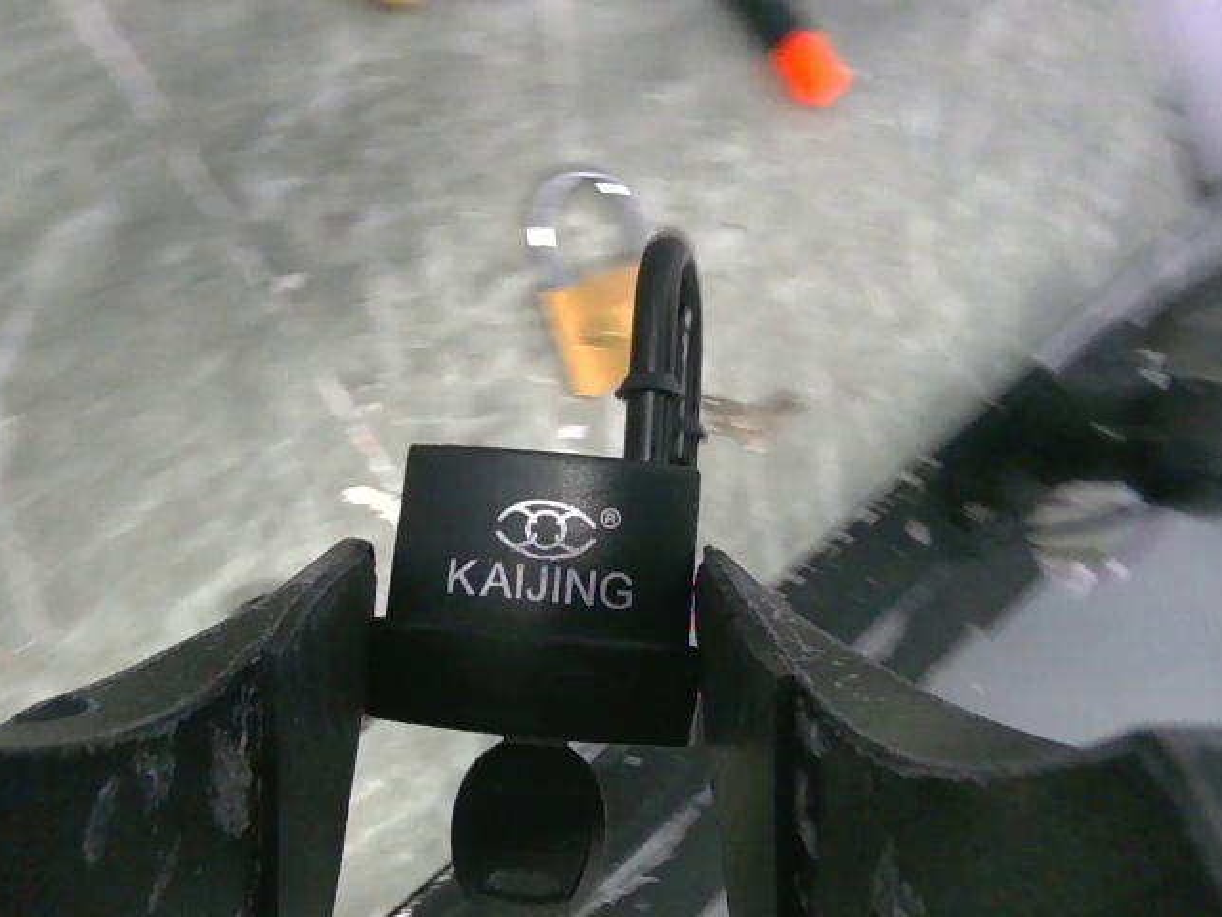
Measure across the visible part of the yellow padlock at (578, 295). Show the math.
Actual size ≈ 10.0 cm
Edges: (566, 371), (598, 171)
Size in the image = √((598 - 566)² + (371 - 171)²) = 203 px
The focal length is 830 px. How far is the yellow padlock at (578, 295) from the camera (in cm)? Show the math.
Depth = focal length × actual size / size in the image = 830 × 10.0 / 203 = 40.9 cm
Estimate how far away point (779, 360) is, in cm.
44.4
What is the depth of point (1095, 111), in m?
0.55
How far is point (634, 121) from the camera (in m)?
0.40
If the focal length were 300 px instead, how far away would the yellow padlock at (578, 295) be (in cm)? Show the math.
Depth = focal length × actual size / size in the image = 300 × 10.0 / 203 = 14.8 cm
